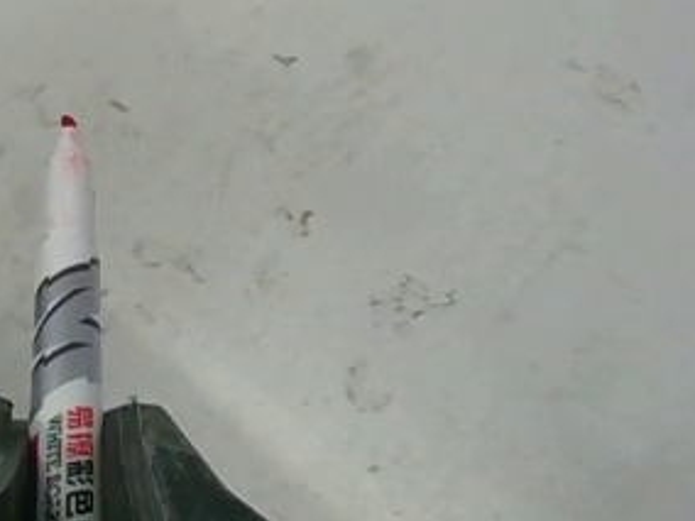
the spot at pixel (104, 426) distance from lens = 5.2in
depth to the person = no person in view
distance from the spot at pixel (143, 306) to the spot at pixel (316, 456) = 4.5in
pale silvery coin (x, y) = no pale silvery coin visible
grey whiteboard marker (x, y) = (64, 316)
